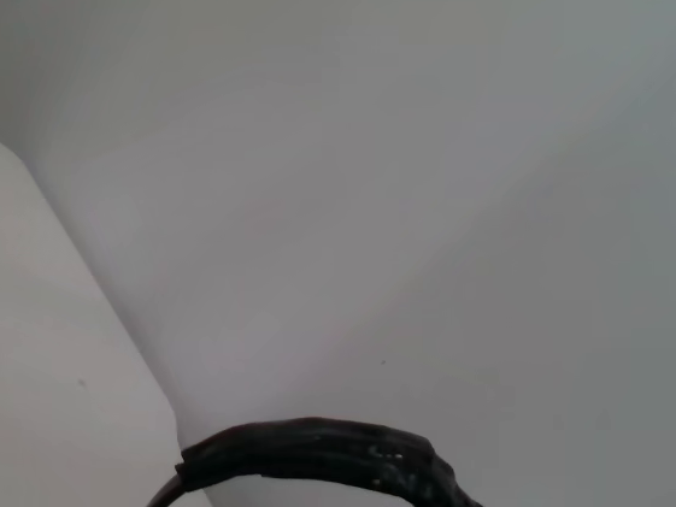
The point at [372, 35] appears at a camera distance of 632 mm.
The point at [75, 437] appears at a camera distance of 445 mm.
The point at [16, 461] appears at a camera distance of 385 mm.
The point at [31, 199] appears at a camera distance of 731 mm.
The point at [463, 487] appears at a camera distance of 468 mm.
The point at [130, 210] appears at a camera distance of 710 mm.
